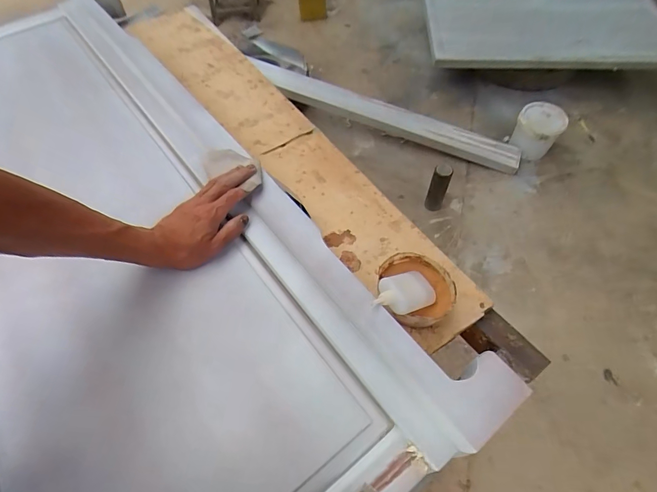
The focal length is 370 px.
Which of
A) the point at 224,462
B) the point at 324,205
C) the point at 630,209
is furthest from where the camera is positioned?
the point at 630,209

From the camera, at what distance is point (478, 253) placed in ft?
4.511

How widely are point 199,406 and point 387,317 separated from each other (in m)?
0.235

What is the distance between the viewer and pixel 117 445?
1.313 feet

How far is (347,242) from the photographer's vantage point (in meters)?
0.554

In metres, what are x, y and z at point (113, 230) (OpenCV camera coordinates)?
(-0.232, -0.017, 0.404)

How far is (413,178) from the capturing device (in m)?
1.652

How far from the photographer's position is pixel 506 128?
5.548 ft

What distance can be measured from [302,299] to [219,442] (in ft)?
0.589

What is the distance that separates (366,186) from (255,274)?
0.244 metres

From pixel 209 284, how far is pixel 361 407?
0.780ft

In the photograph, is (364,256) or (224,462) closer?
(224,462)

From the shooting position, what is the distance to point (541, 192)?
57.85 inches

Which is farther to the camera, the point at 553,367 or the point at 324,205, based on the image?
the point at 553,367

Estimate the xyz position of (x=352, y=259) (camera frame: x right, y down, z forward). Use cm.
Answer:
(3.5, 2.0, 54.5)

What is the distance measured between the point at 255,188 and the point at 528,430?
42.22 inches

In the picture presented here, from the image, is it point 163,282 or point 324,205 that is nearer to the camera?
point 163,282

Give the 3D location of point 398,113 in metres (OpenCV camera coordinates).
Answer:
(0.292, -0.558, 1.568)

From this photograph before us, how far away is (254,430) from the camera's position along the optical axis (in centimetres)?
40.3

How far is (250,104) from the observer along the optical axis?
2.399ft

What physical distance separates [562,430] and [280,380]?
40.90 inches

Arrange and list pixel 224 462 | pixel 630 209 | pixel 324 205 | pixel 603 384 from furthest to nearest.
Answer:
pixel 630 209 → pixel 603 384 → pixel 324 205 → pixel 224 462

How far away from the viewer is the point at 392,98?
1.925 meters
